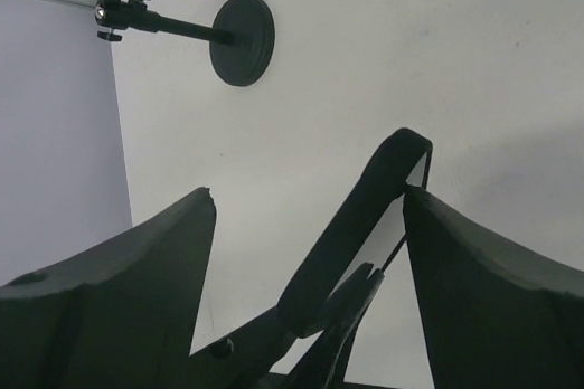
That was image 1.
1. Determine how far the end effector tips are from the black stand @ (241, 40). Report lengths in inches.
approx 16.0 in
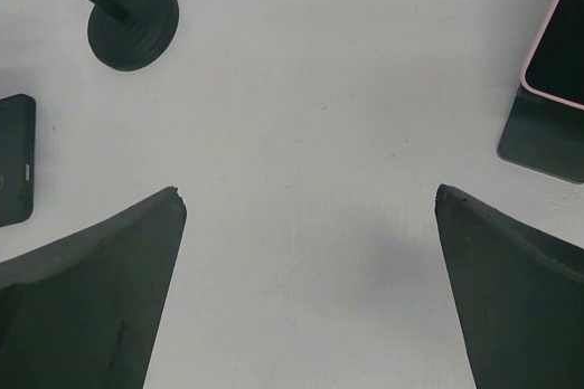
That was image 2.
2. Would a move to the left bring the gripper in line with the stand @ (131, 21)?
Yes
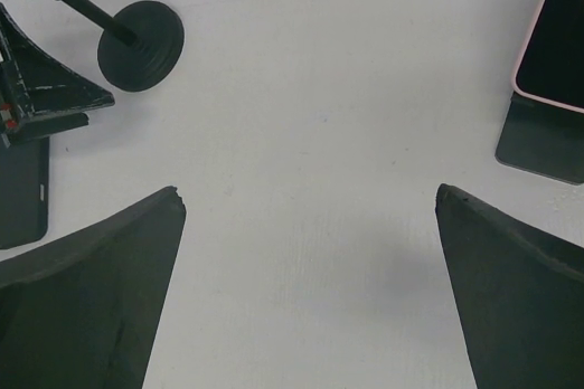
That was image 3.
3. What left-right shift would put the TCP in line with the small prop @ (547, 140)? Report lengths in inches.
Roughly 7.3 in to the right for the small prop @ (547, 140).
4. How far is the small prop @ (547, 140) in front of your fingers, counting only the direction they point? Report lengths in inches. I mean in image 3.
5.5 in.
